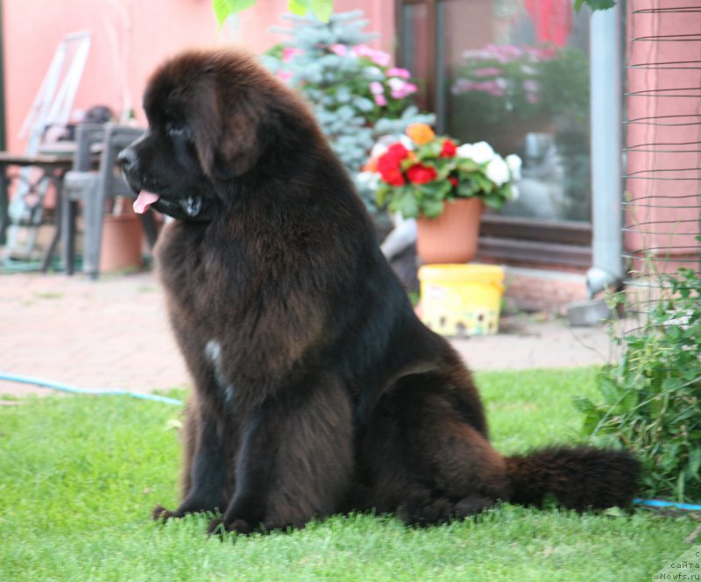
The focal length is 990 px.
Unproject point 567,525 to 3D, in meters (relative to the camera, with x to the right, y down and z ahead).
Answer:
(0.67, 0.72, 3.07)

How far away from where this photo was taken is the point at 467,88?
832cm

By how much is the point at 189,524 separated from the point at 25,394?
8.33 ft

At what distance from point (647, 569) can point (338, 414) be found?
100cm

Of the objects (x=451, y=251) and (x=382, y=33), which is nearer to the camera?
(x=451, y=251)

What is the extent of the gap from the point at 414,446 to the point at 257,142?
3.48 feet

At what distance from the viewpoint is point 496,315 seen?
6.75 meters

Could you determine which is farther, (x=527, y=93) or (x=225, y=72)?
(x=527, y=93)

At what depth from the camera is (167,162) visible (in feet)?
9.81

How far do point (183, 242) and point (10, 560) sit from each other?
3.49ft

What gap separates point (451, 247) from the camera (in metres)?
6.98

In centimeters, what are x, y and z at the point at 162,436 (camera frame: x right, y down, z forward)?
(-84, 65, 443)

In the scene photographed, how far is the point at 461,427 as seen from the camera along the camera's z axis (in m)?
3.18

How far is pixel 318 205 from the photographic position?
3.02 meters

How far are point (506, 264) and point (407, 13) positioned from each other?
2473 mm

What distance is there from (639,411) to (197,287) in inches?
63.5

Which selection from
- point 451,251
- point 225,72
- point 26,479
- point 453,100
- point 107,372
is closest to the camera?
point 225,72

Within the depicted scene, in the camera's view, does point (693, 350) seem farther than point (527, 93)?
No

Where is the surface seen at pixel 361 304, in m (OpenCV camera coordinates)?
(0.03, 0.04, 3.11)

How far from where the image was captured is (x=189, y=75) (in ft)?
9.80

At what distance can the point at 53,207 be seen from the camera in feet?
38.8

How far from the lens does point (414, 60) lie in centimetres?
877

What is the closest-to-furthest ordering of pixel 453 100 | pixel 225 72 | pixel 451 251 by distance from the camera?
pixel 225 72, pixel 451 251, pixel 453 100
